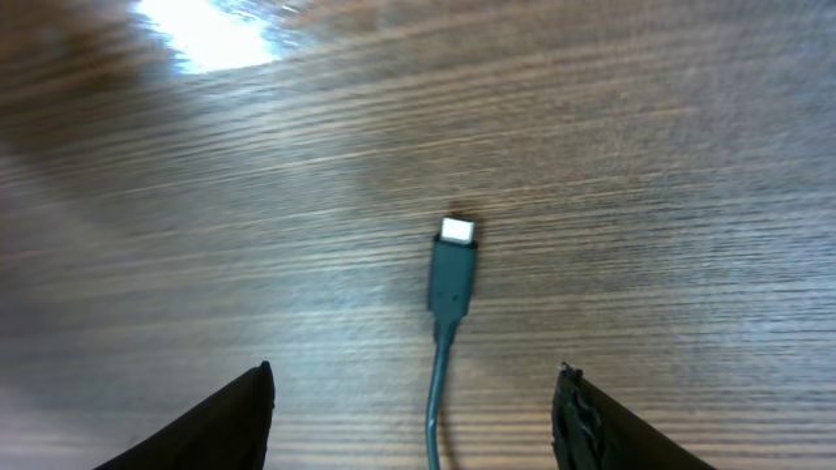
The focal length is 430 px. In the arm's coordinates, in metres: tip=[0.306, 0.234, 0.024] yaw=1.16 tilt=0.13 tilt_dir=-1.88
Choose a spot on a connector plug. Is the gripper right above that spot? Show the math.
Connector plug: at (453, 266)
Going straight down, the gripper lands at: (428, 306)
Gap right in the image ≈ 0.007 m
Gap up in the image ≈ 0.014 m
Image right, in the arm's axes = (cos(yaw), sin(yaw)) = (cos(1.16), sin(1.16)) = (0.399, 0.917)
Image up, in the arm's axes = (-sin(yaw), cos(yaw)) = (-0.917, 0.399)
Move = gap right × image right + gap up × image up = 0.007 × (0.399, 0.917) + 0.014 × (-0.917, 0.399) = (-0.010, 0.012) m
Goal = tip + move = (0.306, 0.234) + (-0.010, 0.012) = (0.296, 0.246) m
Length of the move = √((-0.010)² + 0.012²) = 0.016 m
Lined up (within 0.02 m)? 0.016 < 0.02, so yes
